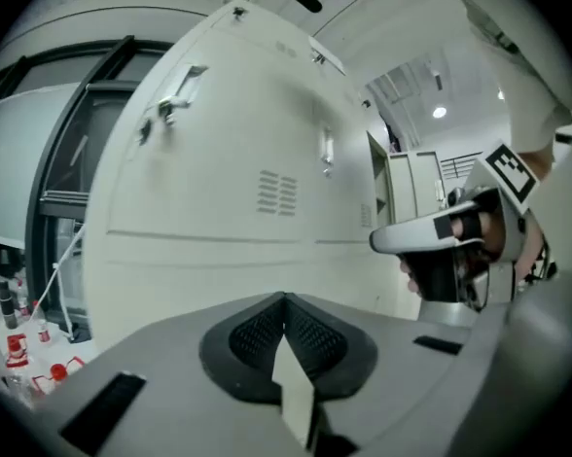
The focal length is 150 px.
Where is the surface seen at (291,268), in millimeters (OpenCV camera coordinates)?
(9, 66, 233)

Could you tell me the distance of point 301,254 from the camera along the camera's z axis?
9.68 inches

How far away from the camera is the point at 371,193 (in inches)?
16.89

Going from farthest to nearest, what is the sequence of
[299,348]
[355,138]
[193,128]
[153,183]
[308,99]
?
[355,138] > [308,99] > [193,128] > [153,183] > [299,348]

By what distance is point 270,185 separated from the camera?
8.46 inches

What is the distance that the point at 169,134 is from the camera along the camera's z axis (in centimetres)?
13.0

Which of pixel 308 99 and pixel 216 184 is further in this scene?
pixel 308 99

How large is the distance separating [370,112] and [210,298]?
925mm

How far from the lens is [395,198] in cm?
60.5

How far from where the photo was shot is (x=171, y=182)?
137 mm

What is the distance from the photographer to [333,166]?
1.019 ft

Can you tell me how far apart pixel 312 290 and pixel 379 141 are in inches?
28.47

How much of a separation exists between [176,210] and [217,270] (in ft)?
0.28

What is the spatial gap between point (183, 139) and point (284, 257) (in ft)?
0.71

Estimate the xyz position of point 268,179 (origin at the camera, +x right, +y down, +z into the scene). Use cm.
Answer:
(-2.5, -7.4, 21.3)

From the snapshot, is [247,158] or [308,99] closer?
[247,158]

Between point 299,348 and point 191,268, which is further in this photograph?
point 191,268

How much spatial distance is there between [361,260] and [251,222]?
321mm

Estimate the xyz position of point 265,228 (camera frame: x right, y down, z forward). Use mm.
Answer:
(-30, -1, 207)

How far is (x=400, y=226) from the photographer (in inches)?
4.55

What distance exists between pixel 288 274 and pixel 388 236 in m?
0.16

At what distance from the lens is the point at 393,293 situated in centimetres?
57.9

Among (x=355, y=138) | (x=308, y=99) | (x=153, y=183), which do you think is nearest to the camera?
(x=153, y=183)
